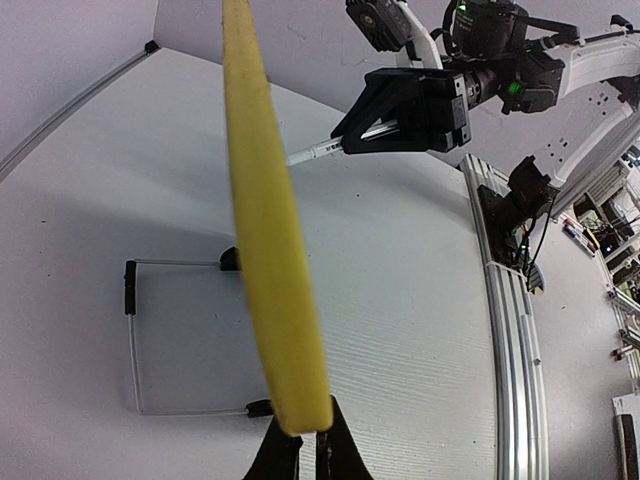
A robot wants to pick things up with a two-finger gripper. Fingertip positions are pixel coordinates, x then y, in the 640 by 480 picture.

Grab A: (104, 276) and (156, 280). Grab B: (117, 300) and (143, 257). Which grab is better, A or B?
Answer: A

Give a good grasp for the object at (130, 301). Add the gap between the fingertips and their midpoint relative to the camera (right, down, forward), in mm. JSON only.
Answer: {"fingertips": [[115, 290], [147, 288]], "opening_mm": 33, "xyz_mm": [-178, 55, 302]}

